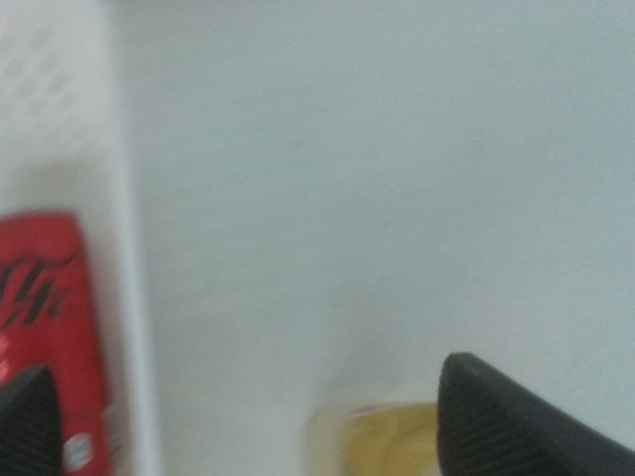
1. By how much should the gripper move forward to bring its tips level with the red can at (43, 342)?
0.139 m
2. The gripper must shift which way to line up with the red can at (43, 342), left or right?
Left
